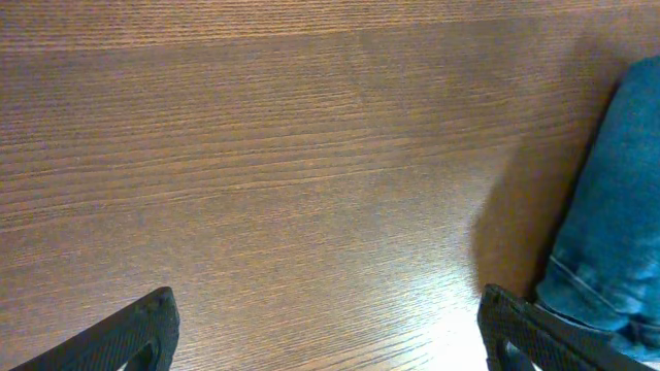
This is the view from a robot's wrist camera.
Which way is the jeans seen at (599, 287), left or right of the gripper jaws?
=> right
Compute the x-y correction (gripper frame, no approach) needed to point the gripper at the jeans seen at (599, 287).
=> right: 8 in, down: 4 in
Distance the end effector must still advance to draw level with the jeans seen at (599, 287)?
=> roughly 5 in
